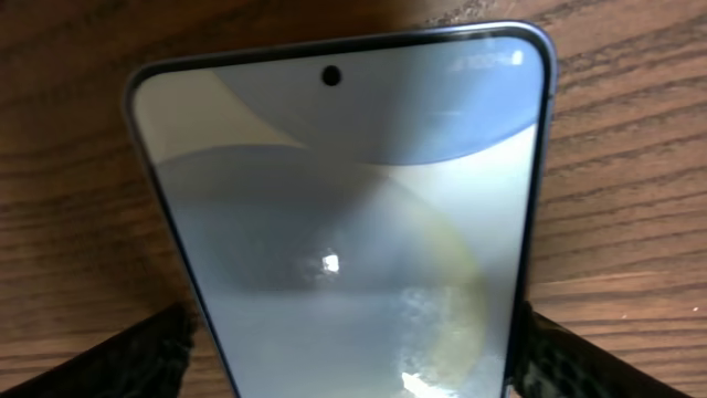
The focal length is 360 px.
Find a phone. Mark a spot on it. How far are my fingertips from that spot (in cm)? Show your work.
Where the fingertips would meet: pixel (350, 326), depth ~ 9.5 cm
Phone: pixel (343, 153), depth ~ 6.8 cm
Forward = object depth - fingertip depth = 6.8 - 9.5 = -2.7 cm
Right of the fingertips ~ -0.1 cm
Down from the fingertips ~ -4.2 cm
Distance = sqrt(forward**2 + right**2 + down**2) = sqrt((-2.7)**2 + (-0.1)**2 + (-4.2)**2) = 5.0 cm
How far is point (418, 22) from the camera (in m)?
0.064
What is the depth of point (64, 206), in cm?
8.0
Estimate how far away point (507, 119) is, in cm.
6.3
